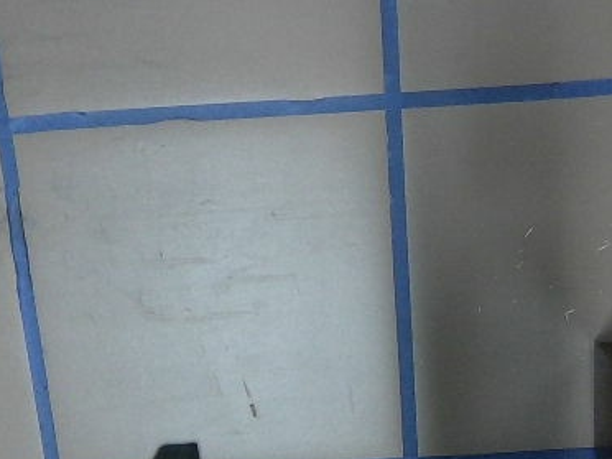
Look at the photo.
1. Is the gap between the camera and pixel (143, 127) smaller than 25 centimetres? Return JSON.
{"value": false}
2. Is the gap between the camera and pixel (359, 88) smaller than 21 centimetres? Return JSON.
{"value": false}
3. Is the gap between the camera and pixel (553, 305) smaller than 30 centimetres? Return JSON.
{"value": false}
